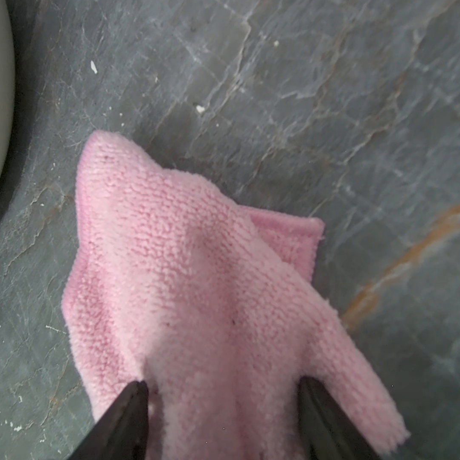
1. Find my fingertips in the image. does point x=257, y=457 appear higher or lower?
lower
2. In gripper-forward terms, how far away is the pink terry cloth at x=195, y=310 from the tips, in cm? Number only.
0.9
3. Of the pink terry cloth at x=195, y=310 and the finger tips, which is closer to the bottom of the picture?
the finger tips
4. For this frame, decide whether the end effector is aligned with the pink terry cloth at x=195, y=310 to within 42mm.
yes
